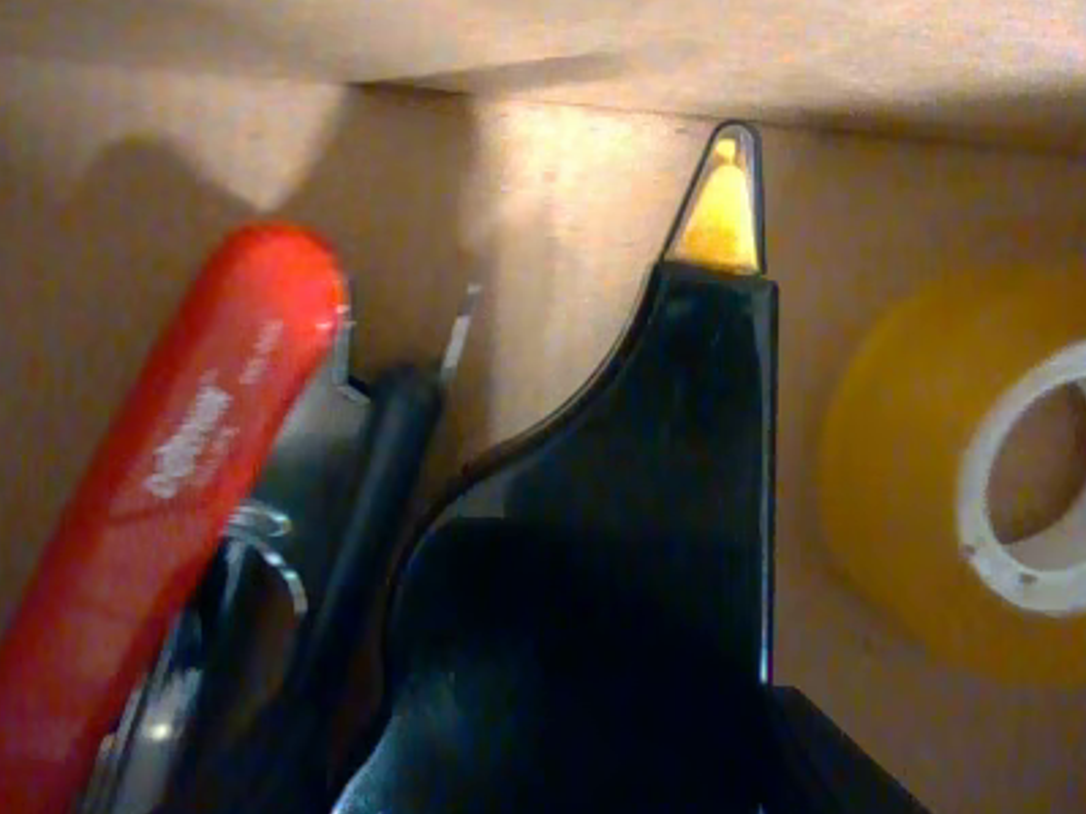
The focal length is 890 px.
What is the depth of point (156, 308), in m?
0.113
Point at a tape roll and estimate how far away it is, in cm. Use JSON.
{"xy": [1049, 608], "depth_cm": 11.5}
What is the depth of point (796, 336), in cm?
12.3
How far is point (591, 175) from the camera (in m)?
0.117
